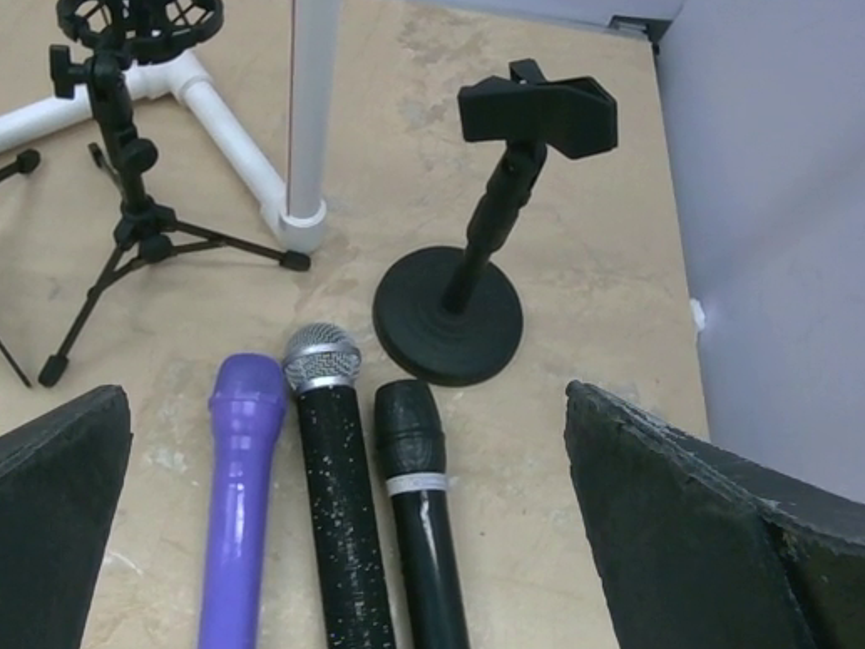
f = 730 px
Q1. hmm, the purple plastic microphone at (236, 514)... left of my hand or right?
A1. Left

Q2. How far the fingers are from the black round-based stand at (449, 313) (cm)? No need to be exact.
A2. 38 centimeters

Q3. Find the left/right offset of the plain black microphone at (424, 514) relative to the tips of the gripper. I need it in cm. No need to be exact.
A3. Right 4 centimeters

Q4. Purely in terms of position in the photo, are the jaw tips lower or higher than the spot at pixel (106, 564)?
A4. Higher

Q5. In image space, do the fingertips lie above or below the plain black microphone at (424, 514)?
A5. Above

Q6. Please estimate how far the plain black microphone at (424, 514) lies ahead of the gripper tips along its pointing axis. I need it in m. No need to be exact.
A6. 0.11 meters

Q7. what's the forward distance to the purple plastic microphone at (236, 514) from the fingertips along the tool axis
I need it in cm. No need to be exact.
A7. 10 centimeters

